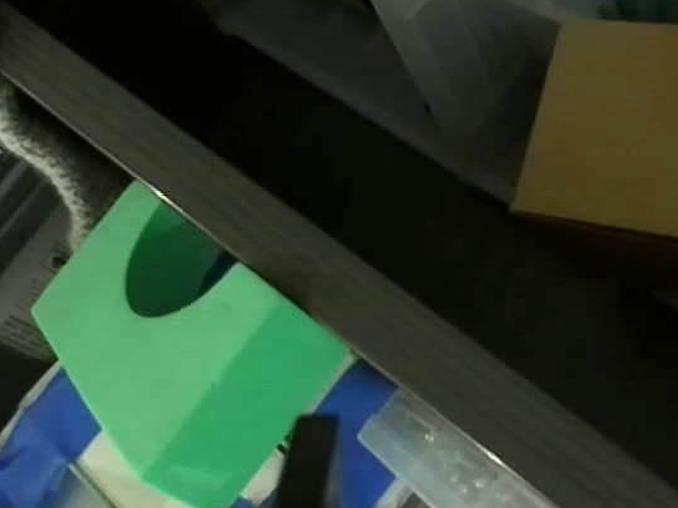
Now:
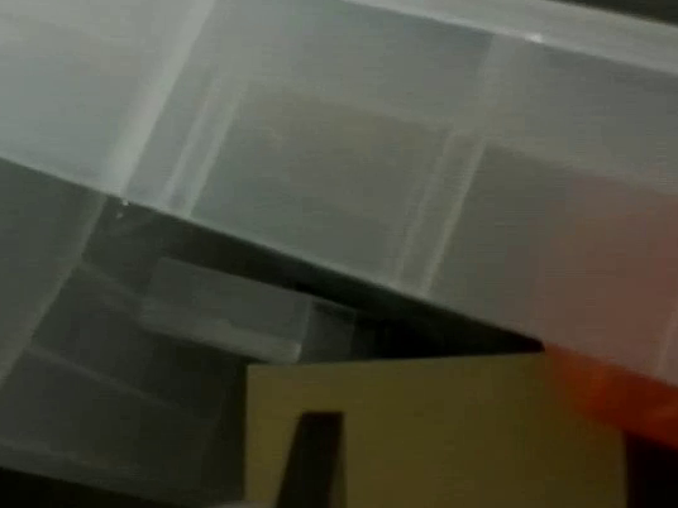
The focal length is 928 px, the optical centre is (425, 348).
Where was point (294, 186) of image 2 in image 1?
out of view
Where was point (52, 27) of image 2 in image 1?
out of view
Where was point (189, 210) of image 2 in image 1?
out of view
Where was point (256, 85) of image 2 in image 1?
out of view
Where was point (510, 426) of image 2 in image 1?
out of view
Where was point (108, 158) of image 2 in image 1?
out of view
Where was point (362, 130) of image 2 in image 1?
out of view
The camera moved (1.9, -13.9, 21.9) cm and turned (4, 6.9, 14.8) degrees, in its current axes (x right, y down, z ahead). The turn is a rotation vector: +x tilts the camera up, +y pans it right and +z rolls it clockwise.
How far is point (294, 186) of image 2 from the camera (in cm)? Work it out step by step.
Match in image 1: out of view, so can't triangulate
Estimated depth ≈ 14.0 cm
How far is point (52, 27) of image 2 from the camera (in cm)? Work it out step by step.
Match in image 1: out of view, so can't triangulate
Estimated depth ≈ 15.9 cm
